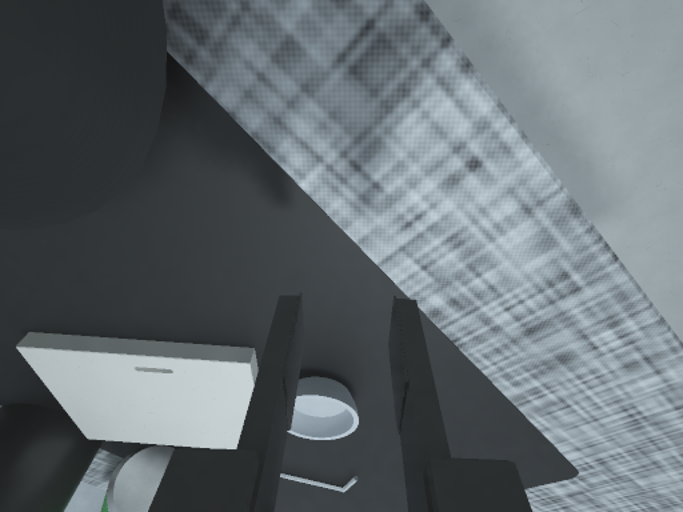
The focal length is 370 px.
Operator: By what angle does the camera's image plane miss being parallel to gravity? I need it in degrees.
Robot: 52
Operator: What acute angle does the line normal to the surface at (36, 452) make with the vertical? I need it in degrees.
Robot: 90
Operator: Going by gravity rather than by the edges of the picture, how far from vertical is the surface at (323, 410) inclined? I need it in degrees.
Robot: 89
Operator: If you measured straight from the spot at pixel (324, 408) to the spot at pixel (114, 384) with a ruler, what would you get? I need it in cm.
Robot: 14.6
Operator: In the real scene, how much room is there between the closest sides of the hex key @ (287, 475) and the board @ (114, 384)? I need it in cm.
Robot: 5.6
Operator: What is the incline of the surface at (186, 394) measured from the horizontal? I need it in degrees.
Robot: 0
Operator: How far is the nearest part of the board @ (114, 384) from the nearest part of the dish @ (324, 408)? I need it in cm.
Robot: 1.4
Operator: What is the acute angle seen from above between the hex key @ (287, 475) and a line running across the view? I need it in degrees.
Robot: 23
